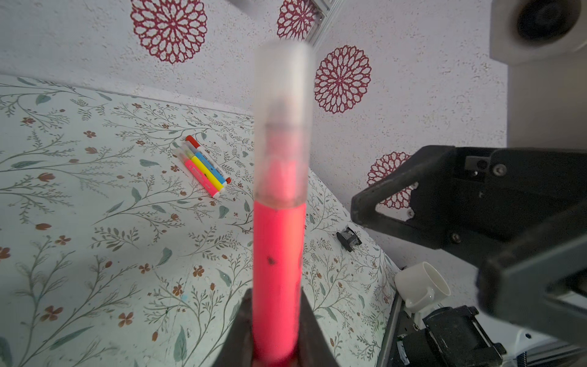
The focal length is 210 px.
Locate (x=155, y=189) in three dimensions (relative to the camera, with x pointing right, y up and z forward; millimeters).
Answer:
(-207, -12, 354)

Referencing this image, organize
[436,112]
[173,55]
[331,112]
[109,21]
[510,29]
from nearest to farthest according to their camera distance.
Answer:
[510,29] → [109,21] → [173,55] → [436,112] → [331,112]

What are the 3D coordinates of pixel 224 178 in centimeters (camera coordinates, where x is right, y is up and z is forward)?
(-11.4, 0.7, 45.2)

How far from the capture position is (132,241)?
0.280 metres

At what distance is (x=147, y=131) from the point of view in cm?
43.7

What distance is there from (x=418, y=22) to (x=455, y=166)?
2.141 feet

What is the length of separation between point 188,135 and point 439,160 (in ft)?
1.546

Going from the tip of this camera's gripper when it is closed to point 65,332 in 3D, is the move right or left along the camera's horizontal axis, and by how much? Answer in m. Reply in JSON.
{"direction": "left", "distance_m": 0.199}

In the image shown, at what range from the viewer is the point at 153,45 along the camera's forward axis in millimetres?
489

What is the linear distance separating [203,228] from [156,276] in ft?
0.322

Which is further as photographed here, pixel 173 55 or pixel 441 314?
pixel 173 55

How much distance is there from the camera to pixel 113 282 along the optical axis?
9.45 inches

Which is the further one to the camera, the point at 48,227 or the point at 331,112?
the point at 331,112

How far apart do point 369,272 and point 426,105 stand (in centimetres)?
46.9

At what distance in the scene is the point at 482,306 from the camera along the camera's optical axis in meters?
0.064

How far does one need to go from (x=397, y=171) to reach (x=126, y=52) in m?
0.598

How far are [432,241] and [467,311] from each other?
319 millimetres

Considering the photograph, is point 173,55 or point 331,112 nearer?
point 173,55

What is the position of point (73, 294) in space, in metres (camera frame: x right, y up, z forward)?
(-0.212, -0.112, 0.215)

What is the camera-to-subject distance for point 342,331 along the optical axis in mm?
367

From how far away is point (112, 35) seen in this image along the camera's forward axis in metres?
0.432

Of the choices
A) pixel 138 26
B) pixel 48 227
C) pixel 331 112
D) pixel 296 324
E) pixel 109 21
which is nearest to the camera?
pixel 296 324

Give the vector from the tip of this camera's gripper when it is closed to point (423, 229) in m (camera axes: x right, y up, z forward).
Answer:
(0.101, 0.020, 0.046)

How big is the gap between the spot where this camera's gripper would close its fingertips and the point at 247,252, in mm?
289

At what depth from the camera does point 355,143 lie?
0.726m

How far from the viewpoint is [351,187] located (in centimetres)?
75.2

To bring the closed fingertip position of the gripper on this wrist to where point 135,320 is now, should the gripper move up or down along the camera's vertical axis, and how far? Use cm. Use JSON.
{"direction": "down", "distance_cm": 9.4}
